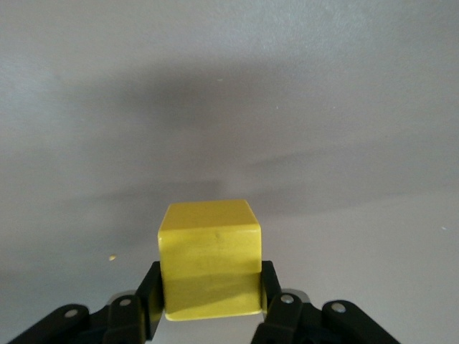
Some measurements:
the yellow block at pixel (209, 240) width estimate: 47 millimeters
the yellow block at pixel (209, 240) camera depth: 129 millimeters
